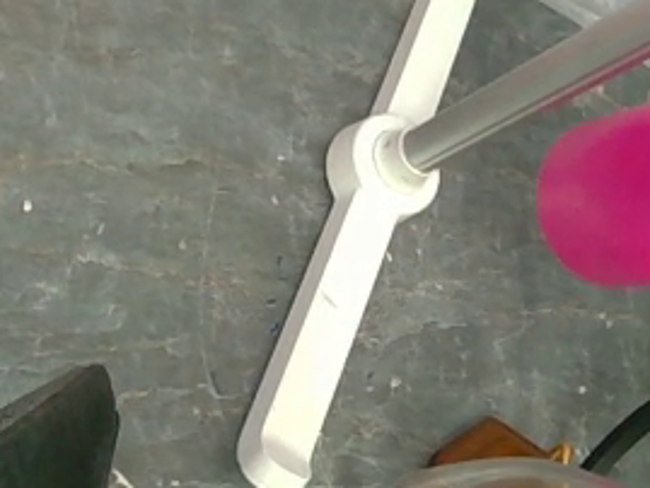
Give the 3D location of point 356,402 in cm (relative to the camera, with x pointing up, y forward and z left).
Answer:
(-8.1, 48.0, -1.7)

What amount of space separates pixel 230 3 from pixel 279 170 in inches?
3.71

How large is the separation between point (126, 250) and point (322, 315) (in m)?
0.096

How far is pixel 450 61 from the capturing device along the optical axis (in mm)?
552

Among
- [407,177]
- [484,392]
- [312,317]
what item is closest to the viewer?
[312,317]

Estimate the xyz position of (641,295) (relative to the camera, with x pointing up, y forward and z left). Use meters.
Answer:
(-0.035, 0.613, -0.211)

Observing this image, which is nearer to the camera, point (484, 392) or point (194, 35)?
point (194, 35)

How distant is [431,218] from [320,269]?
10.1 centimetres

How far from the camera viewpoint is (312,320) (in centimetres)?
45.0

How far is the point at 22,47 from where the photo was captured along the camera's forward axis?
0.444 m

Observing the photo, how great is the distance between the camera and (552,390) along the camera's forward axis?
55.0cm

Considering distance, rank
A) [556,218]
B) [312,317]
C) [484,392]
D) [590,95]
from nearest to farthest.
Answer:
1. [556,218]
2. [312,317]
3. [484,392]
4. [590,95]

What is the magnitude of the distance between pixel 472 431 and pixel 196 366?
158 mm

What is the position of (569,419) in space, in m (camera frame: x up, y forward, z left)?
(-0.104, 0.550, -0.145)

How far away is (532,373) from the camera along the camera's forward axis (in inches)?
21.47

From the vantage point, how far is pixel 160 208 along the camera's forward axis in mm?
456

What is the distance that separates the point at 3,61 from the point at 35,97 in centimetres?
2.1

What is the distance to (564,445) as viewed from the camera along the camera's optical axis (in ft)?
1.761

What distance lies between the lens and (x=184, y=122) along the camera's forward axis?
47.6cm

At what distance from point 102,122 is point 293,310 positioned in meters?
0.127

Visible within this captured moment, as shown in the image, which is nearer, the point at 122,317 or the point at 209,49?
the point at 122,317

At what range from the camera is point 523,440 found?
0.521 metres

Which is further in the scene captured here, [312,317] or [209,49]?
[209,49]
